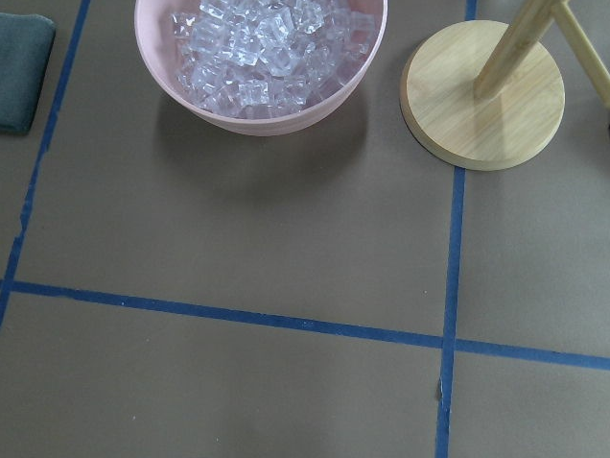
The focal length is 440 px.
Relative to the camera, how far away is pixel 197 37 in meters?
0.384

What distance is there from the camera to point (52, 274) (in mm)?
407

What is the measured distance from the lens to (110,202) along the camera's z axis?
1.373 ft

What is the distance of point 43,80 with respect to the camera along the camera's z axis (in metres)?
0.450

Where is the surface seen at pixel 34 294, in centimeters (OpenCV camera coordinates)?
(-24.7, 5.9, 40.4)

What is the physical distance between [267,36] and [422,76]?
5.91 inches

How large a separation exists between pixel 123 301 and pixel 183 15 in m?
0.258

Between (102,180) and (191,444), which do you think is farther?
(102,180)

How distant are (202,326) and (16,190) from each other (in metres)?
0.227

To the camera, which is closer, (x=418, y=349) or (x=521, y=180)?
(x=418, y=349)

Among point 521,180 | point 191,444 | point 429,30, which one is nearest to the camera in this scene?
point 191,444

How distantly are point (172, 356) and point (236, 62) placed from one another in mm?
259

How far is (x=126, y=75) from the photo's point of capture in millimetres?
447

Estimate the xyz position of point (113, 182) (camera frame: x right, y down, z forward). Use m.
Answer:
(-0.182, -0.044, 0.423)

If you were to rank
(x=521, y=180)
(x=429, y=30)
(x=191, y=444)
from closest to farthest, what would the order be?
(x=191, y=444) < (x=521, y=180) < (x=429, y=30)

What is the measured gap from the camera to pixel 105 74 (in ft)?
1.470

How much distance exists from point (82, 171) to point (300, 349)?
0.267 meters

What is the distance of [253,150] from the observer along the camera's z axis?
42.2 cm

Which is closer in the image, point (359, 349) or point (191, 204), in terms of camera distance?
point (359, 349)

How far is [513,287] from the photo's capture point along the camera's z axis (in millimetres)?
384

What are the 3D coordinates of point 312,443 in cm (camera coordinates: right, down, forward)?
(0.6, 17.6, 36.6)

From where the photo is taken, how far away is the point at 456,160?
0.404 m

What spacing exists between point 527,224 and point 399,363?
0.168 meters
